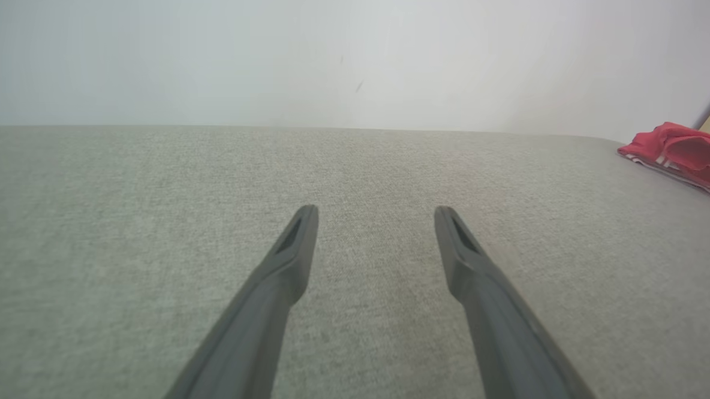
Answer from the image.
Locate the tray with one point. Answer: No tray visible.
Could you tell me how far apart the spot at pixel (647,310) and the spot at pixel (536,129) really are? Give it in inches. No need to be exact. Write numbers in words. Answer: Twenty-four inches.
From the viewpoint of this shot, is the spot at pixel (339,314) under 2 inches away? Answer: No.
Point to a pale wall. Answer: (341,50)
